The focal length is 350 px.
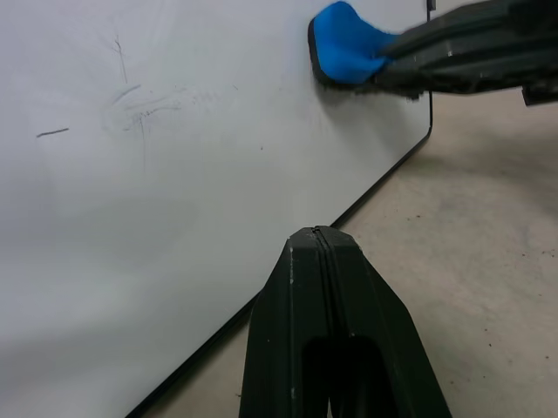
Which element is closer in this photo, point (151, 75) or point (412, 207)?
point (151, 75)

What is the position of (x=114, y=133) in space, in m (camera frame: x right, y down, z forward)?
(-0.043, -0.020, 0.089)

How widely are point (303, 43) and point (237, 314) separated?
0.11 m

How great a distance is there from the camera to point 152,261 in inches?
3.89

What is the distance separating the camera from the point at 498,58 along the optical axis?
122mm

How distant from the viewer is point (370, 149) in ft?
0.64

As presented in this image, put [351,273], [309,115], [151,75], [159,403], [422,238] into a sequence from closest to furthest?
[351,273] → [151,75] → [159,403] → [309,115] → [422,238]

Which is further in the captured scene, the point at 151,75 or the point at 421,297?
the point at 421,297

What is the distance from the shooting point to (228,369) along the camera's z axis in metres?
0.13

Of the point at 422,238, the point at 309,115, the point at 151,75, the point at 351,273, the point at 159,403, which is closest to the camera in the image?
the point at 351,273

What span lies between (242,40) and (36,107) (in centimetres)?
6.7

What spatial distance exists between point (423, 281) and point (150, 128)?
131 mm

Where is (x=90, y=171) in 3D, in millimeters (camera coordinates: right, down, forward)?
(-47, -10, 85)

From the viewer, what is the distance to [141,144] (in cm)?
9.4

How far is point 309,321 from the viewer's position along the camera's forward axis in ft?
0.20

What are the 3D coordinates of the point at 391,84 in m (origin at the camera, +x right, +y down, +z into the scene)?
(0.047, -0.053, 0.143)

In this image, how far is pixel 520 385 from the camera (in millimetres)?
116

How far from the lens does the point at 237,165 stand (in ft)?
0.39

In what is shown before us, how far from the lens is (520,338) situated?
0.13 m

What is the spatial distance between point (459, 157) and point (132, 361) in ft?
0.77

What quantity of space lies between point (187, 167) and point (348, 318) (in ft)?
0.22

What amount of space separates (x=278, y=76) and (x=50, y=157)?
3.27 inches

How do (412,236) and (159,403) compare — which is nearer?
(159,403)
